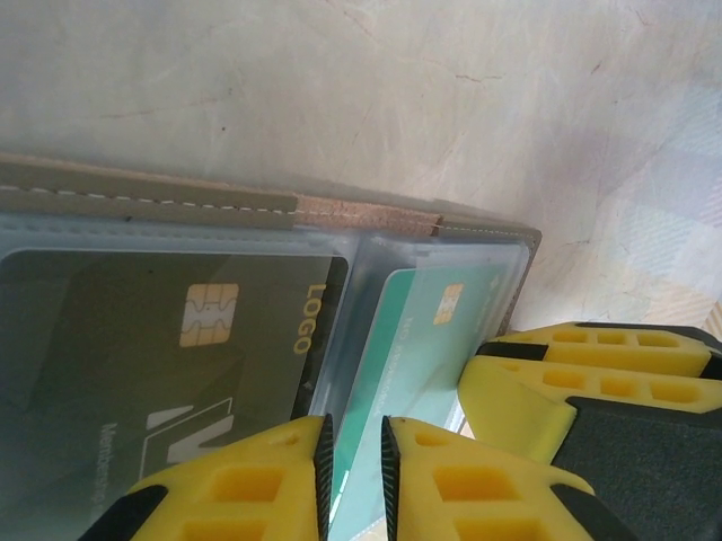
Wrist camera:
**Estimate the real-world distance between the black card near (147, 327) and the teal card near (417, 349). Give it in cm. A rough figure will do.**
About 6 centimetres.

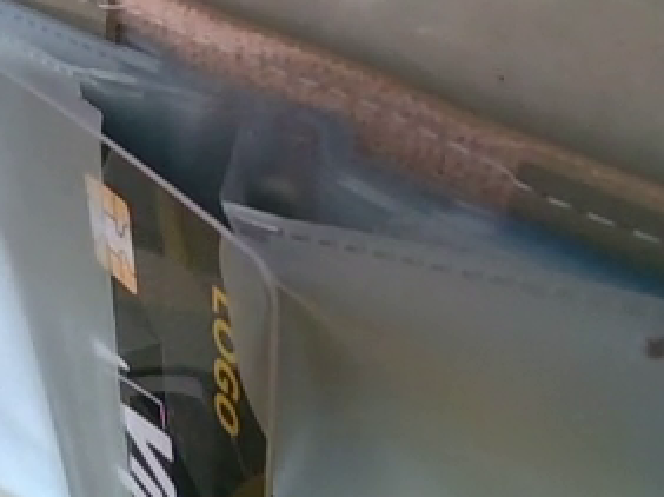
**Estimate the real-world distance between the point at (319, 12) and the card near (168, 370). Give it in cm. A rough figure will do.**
About 4 centimetres.

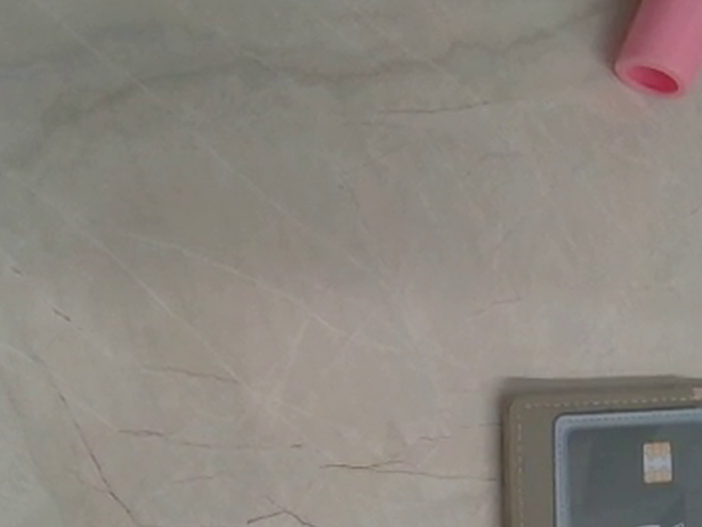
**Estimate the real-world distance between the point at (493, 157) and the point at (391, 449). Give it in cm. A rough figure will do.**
About 9 centimetres.

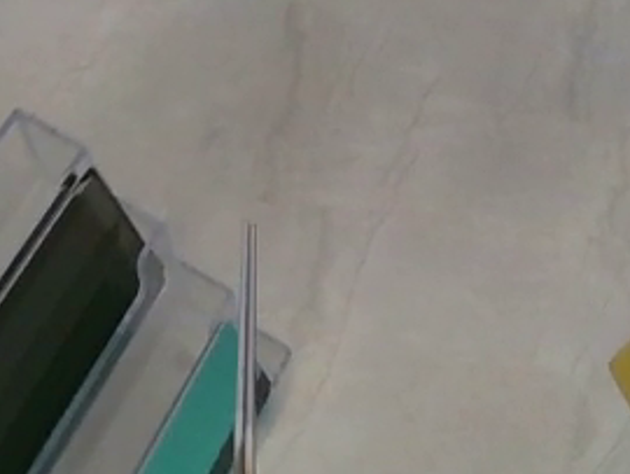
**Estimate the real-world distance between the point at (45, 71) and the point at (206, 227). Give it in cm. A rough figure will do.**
About 9 centimetres.

